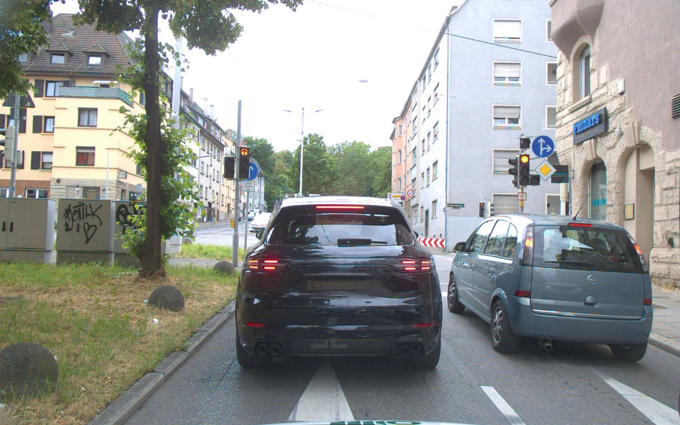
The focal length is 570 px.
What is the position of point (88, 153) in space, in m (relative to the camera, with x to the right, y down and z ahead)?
(-20.92, -4.30, 46.43)

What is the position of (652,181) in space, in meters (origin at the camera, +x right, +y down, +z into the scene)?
(7.27, -0.62, 13.53)

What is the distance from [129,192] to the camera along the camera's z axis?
48.7 metres

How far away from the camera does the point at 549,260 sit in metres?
6.26

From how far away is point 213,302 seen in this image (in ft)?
28.9

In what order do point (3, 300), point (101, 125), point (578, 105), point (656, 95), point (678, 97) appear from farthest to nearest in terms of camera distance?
point (101, 125)
point (578, 105)
point (656, 95)
point (678, 97)
point (3, 300)

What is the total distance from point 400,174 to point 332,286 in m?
60.3

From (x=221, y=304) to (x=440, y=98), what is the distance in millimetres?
33928

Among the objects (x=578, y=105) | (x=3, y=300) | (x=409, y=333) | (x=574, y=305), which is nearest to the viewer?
(x=409, y=333)

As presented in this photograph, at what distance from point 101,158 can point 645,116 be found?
42562 mm

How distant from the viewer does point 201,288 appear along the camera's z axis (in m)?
9.75

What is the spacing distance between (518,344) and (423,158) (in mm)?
42577

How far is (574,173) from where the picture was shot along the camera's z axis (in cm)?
1681

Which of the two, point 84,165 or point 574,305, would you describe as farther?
point 84,165

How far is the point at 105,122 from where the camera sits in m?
46.4

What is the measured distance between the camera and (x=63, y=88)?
50388 mm

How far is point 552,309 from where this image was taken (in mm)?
6172

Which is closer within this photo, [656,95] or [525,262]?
[525,262]

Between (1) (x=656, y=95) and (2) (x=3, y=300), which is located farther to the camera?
(1) (x=656, y=95)

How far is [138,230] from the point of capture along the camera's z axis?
1009cm

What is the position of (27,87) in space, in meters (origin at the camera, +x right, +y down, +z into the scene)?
(-5.50, -2.01, 9.90)

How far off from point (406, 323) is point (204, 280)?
654 cm

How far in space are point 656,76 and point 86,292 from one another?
12146mm
